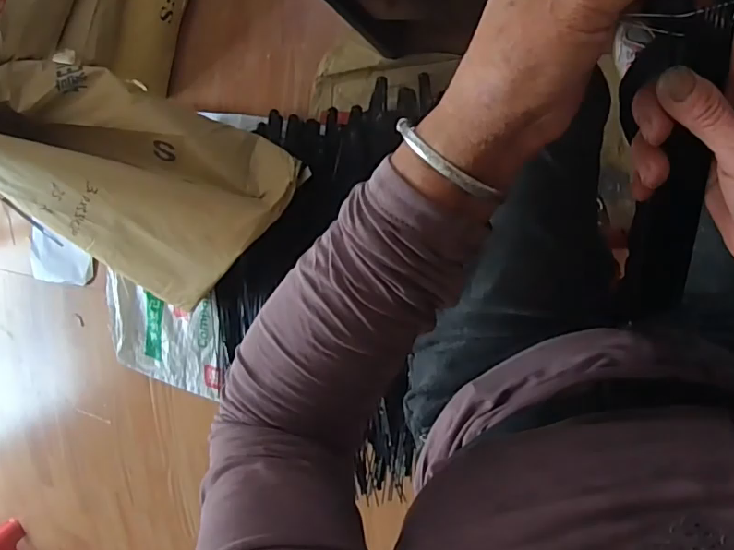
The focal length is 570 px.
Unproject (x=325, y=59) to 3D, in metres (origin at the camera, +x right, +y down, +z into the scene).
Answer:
(-0.102, -0.430, 1.112)

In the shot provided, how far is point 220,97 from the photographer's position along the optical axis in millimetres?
1234

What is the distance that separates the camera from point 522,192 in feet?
1.440

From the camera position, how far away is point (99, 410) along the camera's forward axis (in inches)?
59.82

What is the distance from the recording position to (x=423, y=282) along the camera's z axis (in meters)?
0.253

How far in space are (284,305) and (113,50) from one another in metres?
1.075

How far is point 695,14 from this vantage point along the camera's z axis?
192 mm

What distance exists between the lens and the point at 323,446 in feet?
0.951

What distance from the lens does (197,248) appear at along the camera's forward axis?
38.76 inches

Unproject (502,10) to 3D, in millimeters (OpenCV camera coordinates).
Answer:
(49, -103, 200)

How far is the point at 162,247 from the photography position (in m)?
0.981

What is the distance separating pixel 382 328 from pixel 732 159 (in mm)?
175

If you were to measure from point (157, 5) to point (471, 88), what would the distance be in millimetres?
1188

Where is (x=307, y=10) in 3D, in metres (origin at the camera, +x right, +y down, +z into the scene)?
(-0.160, -0.558, 1.148)

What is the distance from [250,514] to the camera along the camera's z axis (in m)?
0.232

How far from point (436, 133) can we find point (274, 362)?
0.137 m
